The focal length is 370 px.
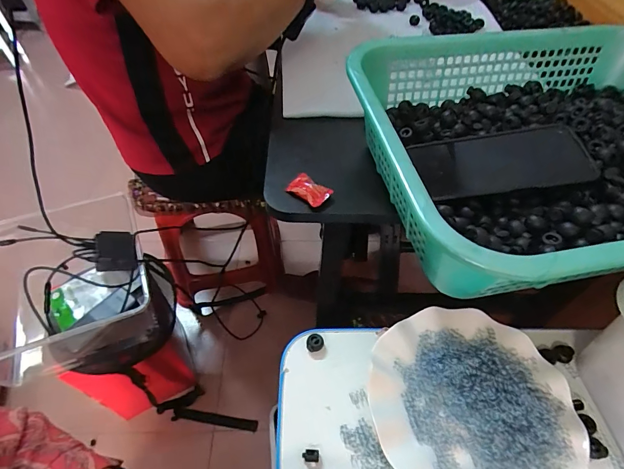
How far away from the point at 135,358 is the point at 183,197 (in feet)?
1.127

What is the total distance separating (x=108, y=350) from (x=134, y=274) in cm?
16.1

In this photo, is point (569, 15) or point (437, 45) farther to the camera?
point (569, 15)

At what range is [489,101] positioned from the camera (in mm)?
417

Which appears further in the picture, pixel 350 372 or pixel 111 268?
pixel 111 268

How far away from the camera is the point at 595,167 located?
32.8cm

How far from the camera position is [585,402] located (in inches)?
13.89

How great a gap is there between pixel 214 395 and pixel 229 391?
4.5cm

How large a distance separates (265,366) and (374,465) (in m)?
0.706

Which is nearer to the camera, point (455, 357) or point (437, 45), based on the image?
point (455, 357)

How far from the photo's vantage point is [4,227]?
2.337 feet

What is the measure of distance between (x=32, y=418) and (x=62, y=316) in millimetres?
521

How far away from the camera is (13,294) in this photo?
0.987 m

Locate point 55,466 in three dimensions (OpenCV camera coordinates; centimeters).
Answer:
(-19.6, 17.6, 27.9)

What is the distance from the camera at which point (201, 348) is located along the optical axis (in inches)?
44.27

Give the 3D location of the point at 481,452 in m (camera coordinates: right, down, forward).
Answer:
(0.149, 0.191, 0.321)

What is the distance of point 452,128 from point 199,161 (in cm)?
47.2

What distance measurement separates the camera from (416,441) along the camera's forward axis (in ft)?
1.062

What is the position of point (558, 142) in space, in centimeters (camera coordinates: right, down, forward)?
(23.4, -8.8, 34.8)

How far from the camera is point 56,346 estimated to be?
66.0cm

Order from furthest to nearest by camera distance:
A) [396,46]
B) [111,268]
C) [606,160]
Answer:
[111,268], [396,46], [606,160]

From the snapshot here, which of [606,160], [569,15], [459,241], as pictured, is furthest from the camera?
[569,15]

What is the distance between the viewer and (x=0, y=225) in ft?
2.333
